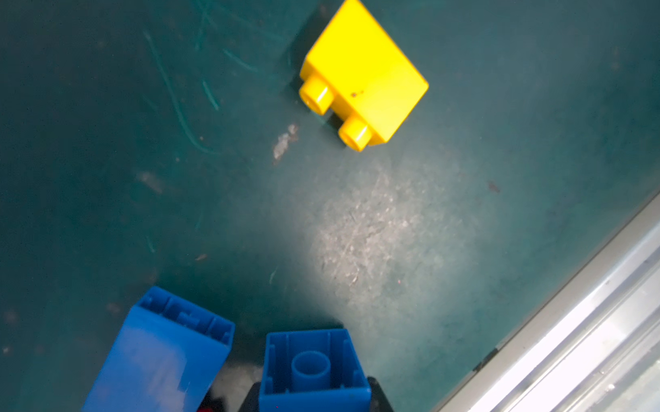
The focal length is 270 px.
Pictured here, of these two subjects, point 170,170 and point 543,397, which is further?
point 543,397

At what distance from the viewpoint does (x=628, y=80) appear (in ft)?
0.386

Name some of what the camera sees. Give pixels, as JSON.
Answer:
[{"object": "blue brick", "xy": [313, 372]}]

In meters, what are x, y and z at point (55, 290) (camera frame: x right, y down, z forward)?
(-0.092, 0.026, 0.083)

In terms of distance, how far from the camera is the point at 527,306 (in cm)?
12.6

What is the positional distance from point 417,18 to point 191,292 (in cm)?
11.7

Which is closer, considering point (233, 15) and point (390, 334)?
point (233, 15)

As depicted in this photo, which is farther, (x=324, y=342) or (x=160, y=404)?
(x=324, y=342)

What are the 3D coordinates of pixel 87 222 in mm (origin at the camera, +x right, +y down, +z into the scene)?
(-79, 5, 83)

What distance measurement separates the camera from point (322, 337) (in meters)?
0.101

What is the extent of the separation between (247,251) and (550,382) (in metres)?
0.160

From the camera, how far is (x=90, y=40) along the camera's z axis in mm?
77

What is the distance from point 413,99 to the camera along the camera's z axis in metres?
0.084

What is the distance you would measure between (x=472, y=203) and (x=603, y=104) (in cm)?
6.3

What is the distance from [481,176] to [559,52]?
4.9 centimetres

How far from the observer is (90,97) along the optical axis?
0.078 m

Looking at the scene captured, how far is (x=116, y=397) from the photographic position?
7.5 centimetres

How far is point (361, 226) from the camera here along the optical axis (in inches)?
4.05
